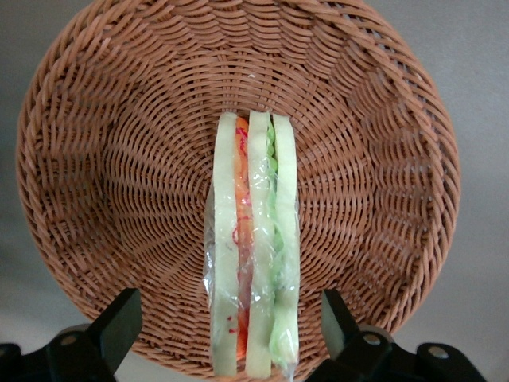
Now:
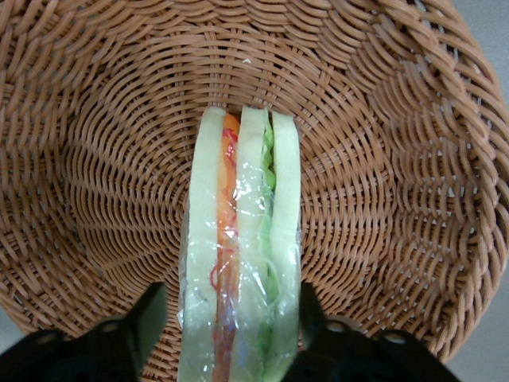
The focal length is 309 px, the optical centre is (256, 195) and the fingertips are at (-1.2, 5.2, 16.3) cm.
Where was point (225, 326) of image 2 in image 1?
[245, 267]
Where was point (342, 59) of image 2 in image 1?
[324, 71]
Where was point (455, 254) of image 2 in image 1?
[419, 218]
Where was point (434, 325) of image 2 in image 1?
[408, 277]
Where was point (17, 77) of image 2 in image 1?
[75, 96]
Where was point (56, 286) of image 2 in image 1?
[98, 266]
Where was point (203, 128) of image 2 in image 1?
[221, 128]
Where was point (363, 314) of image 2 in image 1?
[354, 278]
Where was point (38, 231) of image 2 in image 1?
[84, 220]
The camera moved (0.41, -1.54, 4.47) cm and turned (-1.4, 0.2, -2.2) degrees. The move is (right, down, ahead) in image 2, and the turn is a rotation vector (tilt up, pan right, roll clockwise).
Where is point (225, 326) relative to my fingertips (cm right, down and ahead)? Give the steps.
Match in image 1: (245, 267)
Lens distortion: small
With the camera's turn undone = (245, 267) rotated by (1.4, -0.2, 2.2) degrees = (241, 259)
Disparity in y = 259 − 326 = -67 px
Pixels from centre = 259 − 195 = 64 px
Depth = (focal length × move down − pixels from centre × move ahead) / disparity = (309 × (-1.54) − 64 × 4.47) / (-67) = (-475.86 − 286.08) / (-67) = -761.94 / (-67) = 11.4 cm
Right of the camera = (x − centre x) × depth / focal length = (225 − 256) × 11.4 / 309 = -1.1 cm
Down from the camera = (y − centre y) × depth / focal length = (326 − 195) × 11.4 / 309 = 4.8 cm
From the fingertips = (right, down, depth) − fingertips = (-1.1, 4.8, 11.4) − (-1.2, 5.2, 16.3) = (0.1, -0.4, -4.9) cm
Between the fingers? maybe
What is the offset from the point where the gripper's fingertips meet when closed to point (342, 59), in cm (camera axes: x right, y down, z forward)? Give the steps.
Match in image 1: (324, 71)
Lens distortion: small, but the shift is too small to rely on once the turn is undone
Depth ≈ 15.2 cm
Right of the camera = (x − centre x) × depth / focal length = (342 − 256) × 15.2 / 309 = 4.2 cm
Down from the camera = (y − centre y) × depth / focal length = (59 − 195) × 15.2 / 309 = -6.7 cm
From the fingertips = (right, down, depth) − fingertips = (4.2, -6.7, 15.2) − (-1.2, 5.2, 16.3) = (5.4, -11.9, -1.1) cm
Between the fingers? no
